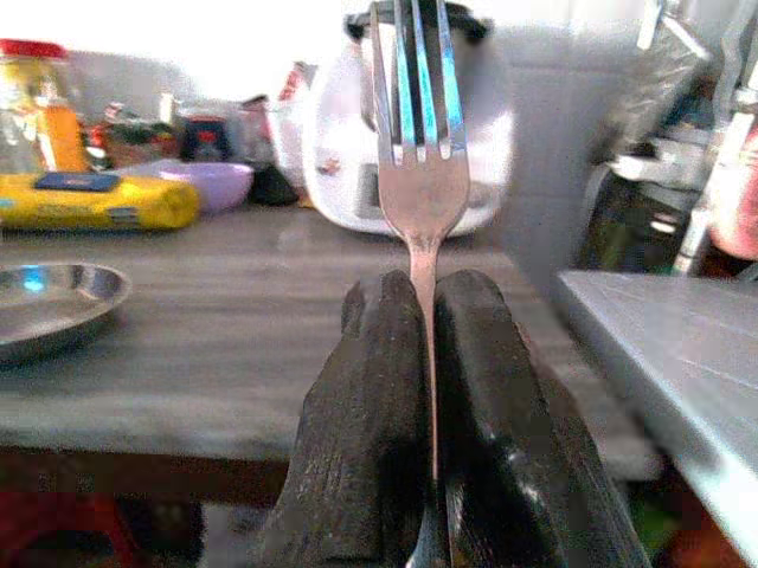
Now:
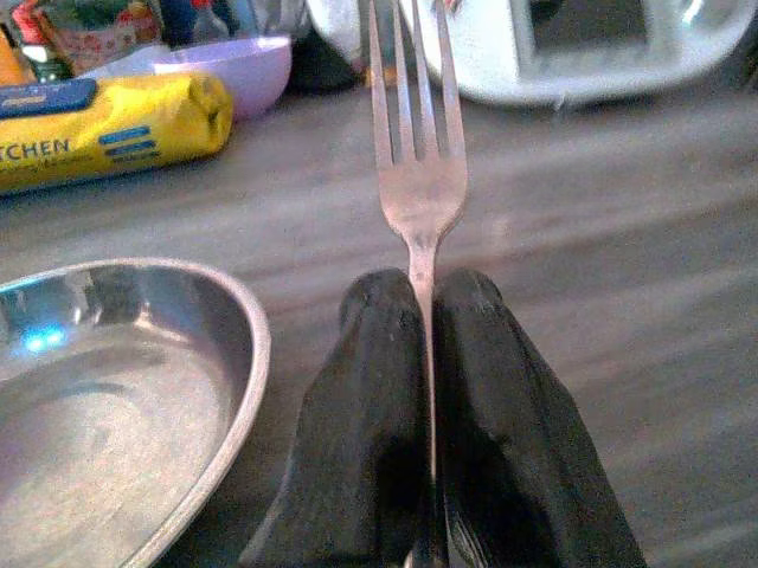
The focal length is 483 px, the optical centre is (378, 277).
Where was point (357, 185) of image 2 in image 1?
[237, 259]
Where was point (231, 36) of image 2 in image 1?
[223, 160]
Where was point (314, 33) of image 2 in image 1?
[273, 167]
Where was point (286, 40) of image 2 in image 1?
[251, 169]
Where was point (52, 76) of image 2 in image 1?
[103, 167]
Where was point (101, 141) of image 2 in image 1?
[109, 211]
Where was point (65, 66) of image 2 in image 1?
[112, 163]
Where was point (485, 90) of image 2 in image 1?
[341, 221]
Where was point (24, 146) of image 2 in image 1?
[67, 207]
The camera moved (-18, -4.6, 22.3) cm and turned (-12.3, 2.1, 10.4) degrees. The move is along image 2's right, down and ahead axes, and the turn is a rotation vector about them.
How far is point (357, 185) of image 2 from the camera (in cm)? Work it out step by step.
Same point in image 1: (237, 259)
Lens distortion: small
Without the rotation = (237, 259) rotated by (12.3, -2.1, -10.4) degrees = (203, 181)
Disparity in x = 203 − 357 = -154 px
Pixels from centre = 203 − 378 = -175 px
Depth = (focal length × move right − pixels from centre × move ahead) ÷ disparity = (483 × (-18) − (-175) × 22.3) ÷ (-154) = (-8694 − (-3902.5)) ÷ (-154) = -4791.5 ÷ (-154) = 31.1 cm
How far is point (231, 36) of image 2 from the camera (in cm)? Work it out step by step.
Same point in image 1: (223, 160)
Lens distortion: small
Without the rotation = (223, 160) rotated by (12.3, -2.1, -10.4) degrees = (161, 76)
Disparity in x = 161 − 231 = -70 px
Pixels from centre = 161 − 378 = -217 px
Depth = (focal length × move right − pixels from centre × move ahead) ÷ disparity = (483 × (-18) − (-217) × 22.3) ÷ (-70) = (-8694 − (-4839.1)) ÷ (-70) = -3854.9 ÷ (-70) = 55.1 cm
